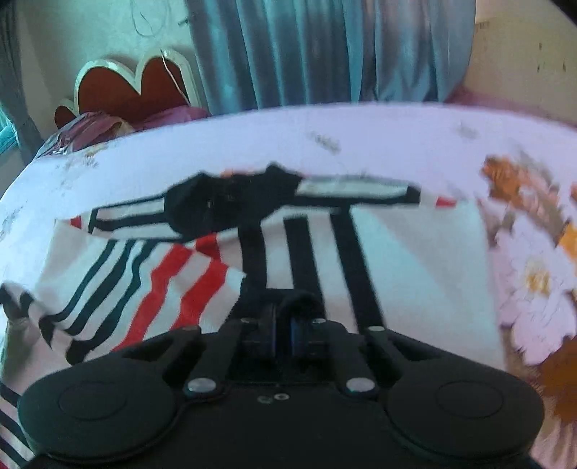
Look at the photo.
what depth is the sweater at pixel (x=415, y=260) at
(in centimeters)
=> It's roughly 17.1 centimeters from the lens.
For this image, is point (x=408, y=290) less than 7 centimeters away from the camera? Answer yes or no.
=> no
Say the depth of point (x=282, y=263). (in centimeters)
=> 19.6 centimeters or so.
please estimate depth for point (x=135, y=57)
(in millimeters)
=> Maybe 1144 millimeters.
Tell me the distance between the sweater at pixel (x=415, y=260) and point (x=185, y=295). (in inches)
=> 6.6 inches
